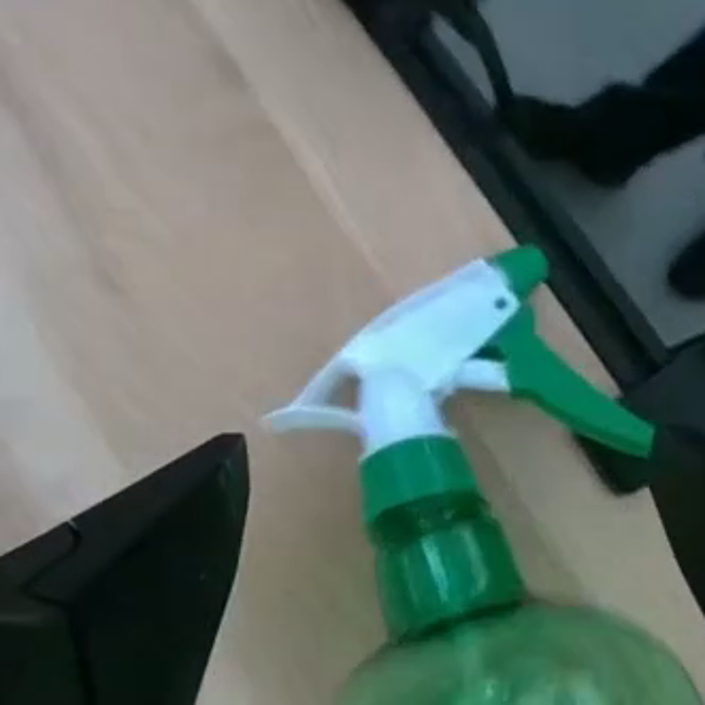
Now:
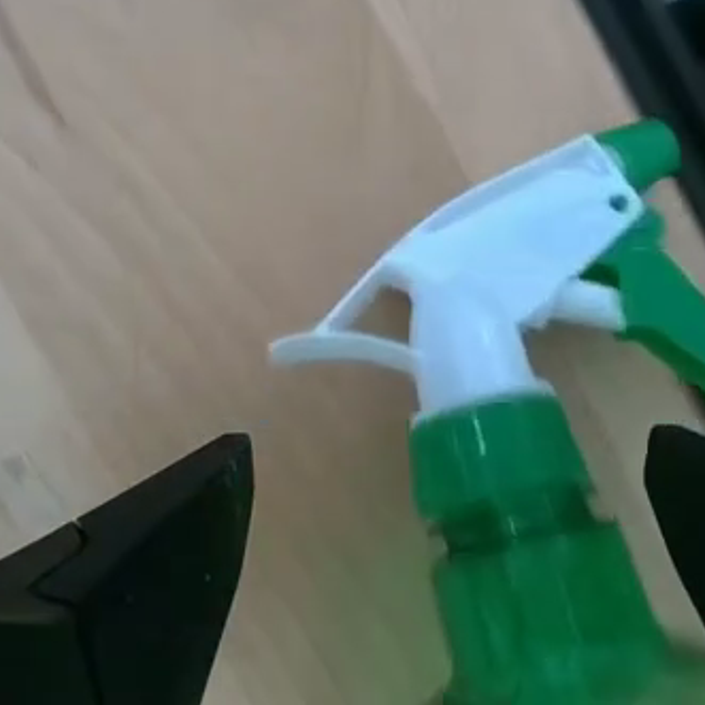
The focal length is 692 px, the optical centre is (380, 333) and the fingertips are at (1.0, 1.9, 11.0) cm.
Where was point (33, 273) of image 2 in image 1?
[106, 401]
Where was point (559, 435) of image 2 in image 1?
[457, 462]
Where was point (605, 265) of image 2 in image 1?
[493, 346]
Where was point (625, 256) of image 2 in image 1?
[507, 339]
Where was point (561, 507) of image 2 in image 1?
[458, 509]
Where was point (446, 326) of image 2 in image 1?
[379, 395]
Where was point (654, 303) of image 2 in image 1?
[530, 371]
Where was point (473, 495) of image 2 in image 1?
[395, 502]
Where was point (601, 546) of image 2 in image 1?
[488, 534]
